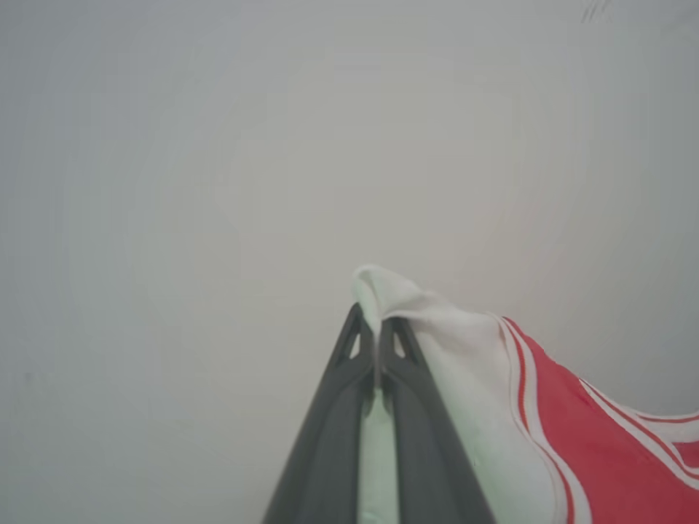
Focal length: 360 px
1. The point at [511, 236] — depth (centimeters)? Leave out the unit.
29.2
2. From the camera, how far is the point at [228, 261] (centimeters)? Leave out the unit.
30.2
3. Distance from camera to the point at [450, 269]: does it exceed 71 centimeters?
No
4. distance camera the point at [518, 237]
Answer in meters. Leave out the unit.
0.291
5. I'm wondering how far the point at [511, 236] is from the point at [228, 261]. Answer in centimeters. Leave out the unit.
23.7
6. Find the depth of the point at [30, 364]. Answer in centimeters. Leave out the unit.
34.8
